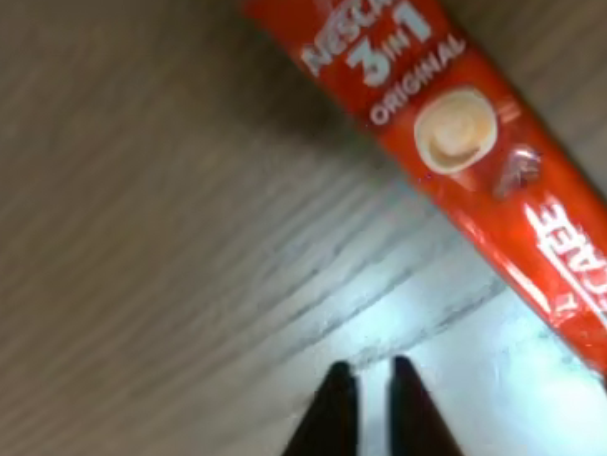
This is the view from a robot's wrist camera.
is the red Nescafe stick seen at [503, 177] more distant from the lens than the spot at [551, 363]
No.

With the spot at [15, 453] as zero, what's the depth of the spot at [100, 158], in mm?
-43 millimeters.

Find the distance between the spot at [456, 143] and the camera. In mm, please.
117 millimeters.

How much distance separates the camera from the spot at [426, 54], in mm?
113 millimeters.

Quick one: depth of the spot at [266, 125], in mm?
132 millimeters.

